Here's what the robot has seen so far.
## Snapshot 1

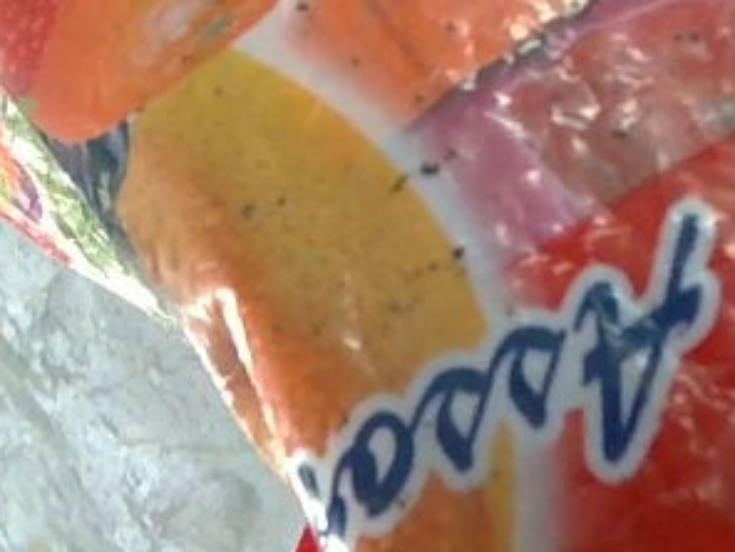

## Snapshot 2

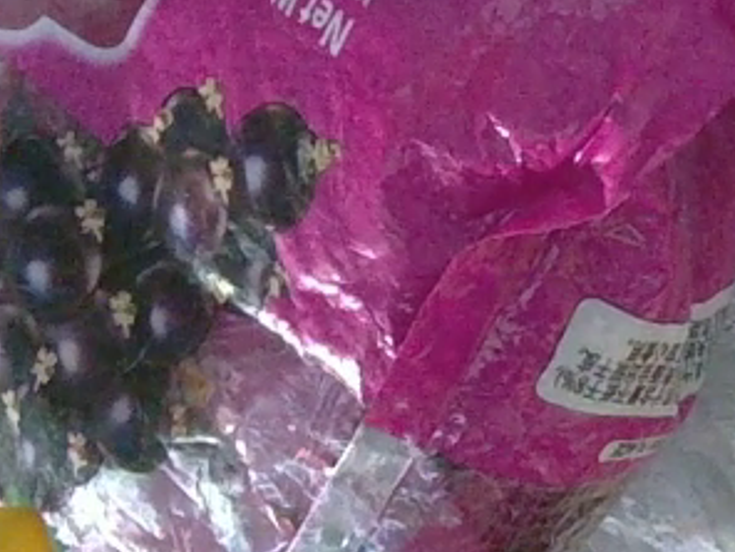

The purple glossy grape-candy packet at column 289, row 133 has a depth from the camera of 11 cm.
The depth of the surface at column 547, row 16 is 10 cm.
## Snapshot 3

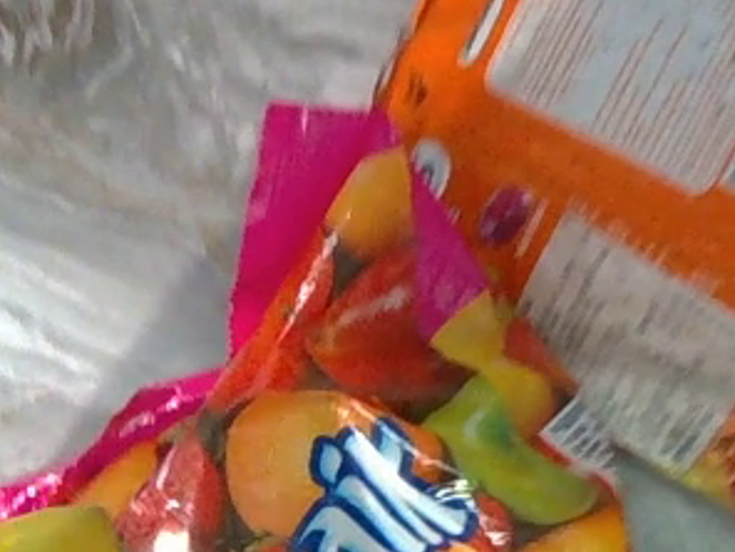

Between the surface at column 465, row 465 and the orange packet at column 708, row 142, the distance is 9 cm.
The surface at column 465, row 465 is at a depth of 20 cm.
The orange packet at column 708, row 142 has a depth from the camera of 22 cm.
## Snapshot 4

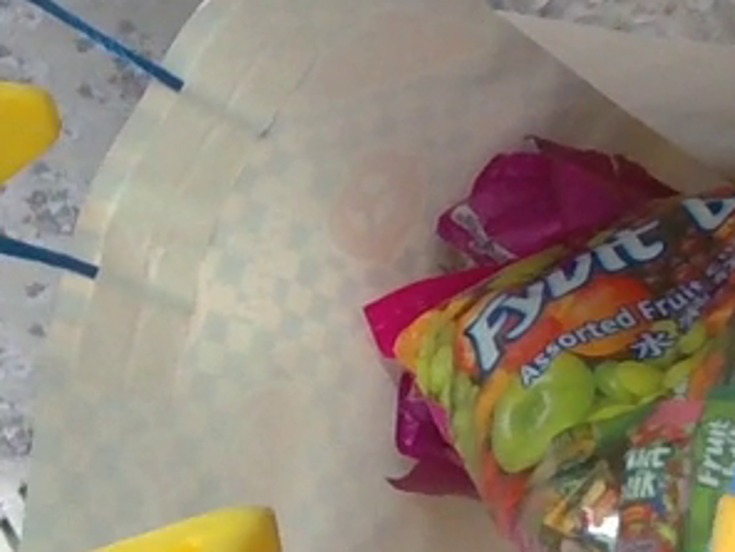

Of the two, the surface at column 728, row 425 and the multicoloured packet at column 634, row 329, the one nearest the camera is the surface at column 728, row 425.
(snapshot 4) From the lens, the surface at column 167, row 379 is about 38 cm away.
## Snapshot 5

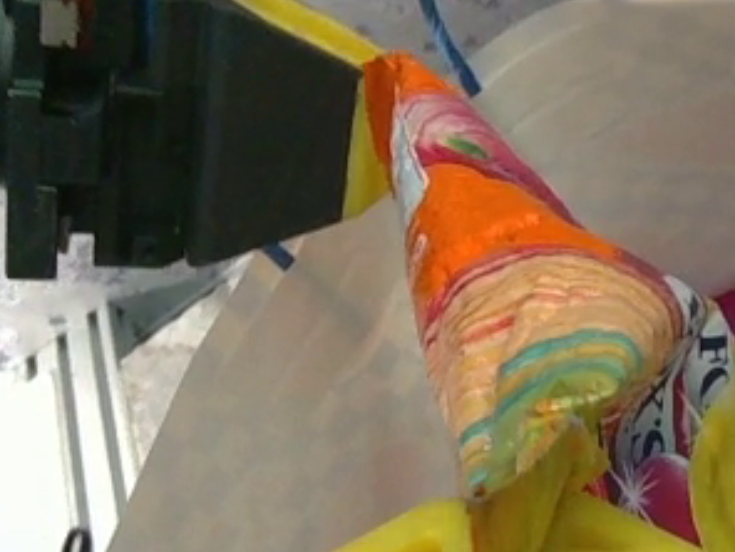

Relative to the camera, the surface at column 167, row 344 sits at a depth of 71 cm.
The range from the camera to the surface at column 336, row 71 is 22 cm.
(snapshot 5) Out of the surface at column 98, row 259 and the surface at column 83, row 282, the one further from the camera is the surface at column 83, row 282.
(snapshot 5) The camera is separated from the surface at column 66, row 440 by 72 cm.
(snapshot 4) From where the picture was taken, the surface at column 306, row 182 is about 41 cm away.
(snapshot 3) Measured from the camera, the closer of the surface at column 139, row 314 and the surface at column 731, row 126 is the surface at column 731, row 126.
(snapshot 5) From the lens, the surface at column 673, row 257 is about 35 cm away.
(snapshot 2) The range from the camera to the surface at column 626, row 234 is 10 cm.
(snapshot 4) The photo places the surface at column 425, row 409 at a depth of 42 cm.
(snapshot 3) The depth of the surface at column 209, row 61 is 28 cm.
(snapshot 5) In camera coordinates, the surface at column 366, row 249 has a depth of 31 cm.
